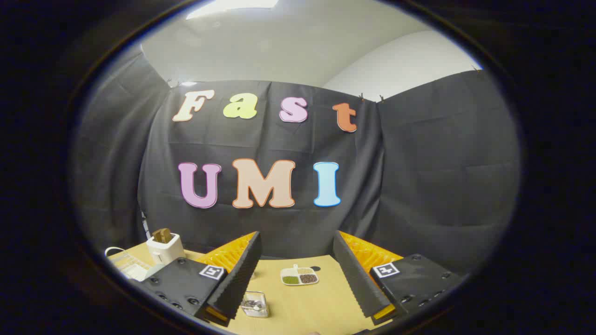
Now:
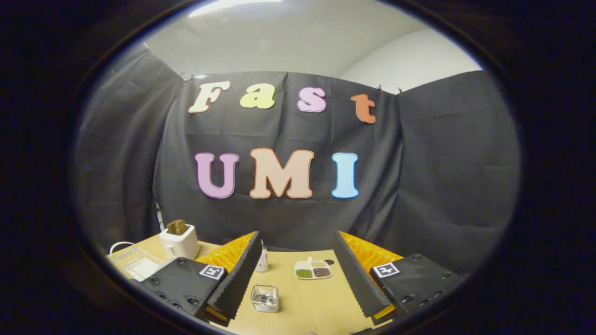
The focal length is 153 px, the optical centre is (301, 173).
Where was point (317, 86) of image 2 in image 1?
[299, 96]
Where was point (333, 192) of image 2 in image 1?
[315, 201]
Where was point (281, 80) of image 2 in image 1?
[264, 89]
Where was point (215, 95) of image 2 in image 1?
[199, 104]
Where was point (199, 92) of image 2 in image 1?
[184, 101]
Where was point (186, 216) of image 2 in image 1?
[171, 225]
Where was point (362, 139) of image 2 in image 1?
[343, 147]
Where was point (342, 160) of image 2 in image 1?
[323, 169]
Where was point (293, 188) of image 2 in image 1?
[275, 198]
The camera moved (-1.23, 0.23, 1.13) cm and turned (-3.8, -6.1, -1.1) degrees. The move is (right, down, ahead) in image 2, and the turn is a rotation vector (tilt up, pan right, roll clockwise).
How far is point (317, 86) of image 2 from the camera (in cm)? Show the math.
Same point in image 1: (299, 96)
Lens distortion: too large to triangulate
Depth by eye ≈ 88.6 cm
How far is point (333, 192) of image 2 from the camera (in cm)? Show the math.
Same point in image 1: (315, 201)
Lens distortion: small
Without the rotation = (315, 201) rotated by (3.8, 6.1, 1.1) degrees = (331, 191)
Shift in x = 331 - 333 = -2 px, too small to triangulate
Depth by eye ≈ 81.0 cm
